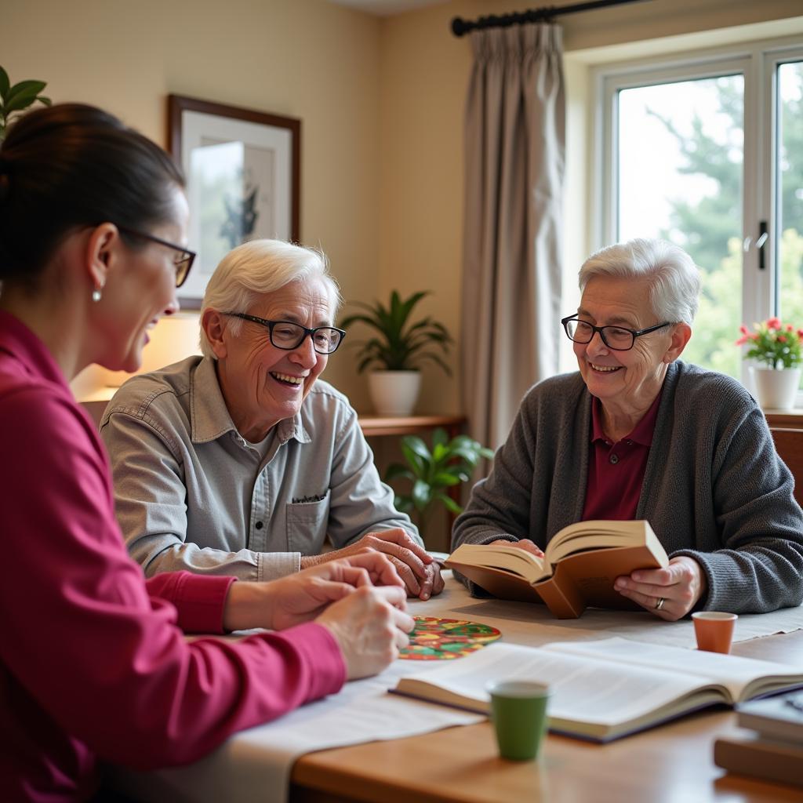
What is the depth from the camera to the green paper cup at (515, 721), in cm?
100.9
